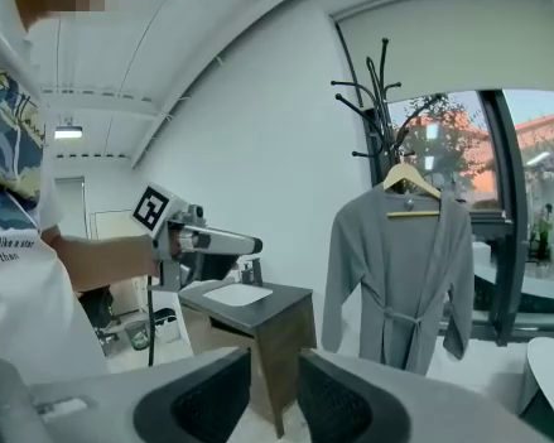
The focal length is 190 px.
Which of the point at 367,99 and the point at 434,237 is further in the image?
the point at 367,99

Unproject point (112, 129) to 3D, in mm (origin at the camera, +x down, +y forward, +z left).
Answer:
(-1482, 2259, 2425)

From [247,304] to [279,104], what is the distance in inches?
46.93

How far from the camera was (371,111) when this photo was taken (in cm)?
96.6

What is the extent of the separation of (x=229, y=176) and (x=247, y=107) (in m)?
0.518

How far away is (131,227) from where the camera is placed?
2.875 meters

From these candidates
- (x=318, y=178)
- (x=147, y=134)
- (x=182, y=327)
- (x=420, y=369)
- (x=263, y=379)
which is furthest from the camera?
(x=147, y=134)

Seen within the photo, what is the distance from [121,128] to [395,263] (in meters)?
3.609

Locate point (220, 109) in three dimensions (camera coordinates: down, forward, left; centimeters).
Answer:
(-96.5, 150.8, 47.1)

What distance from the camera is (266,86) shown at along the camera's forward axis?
3.899ft

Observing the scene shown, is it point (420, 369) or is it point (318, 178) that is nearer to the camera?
point (420, 369)

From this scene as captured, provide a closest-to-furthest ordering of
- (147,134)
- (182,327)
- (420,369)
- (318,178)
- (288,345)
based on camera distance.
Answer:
1. (420,369)
2. (288,345)
3. (318,178)
4. (182,327)
5. (147,134)

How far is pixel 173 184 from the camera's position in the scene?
2.107 meters

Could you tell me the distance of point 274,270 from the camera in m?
1.195

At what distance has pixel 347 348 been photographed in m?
0.880

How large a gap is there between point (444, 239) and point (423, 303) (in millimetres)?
214

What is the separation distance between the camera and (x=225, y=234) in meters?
0.255

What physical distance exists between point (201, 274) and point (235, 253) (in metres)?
0.080

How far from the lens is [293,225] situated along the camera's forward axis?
1097 mm

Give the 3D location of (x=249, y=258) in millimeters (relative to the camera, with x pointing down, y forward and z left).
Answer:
(258, 1326, 198)

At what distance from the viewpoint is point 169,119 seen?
218.3 cm

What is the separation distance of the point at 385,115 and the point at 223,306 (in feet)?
3.491

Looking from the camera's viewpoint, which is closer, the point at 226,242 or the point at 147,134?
the point at 226,242
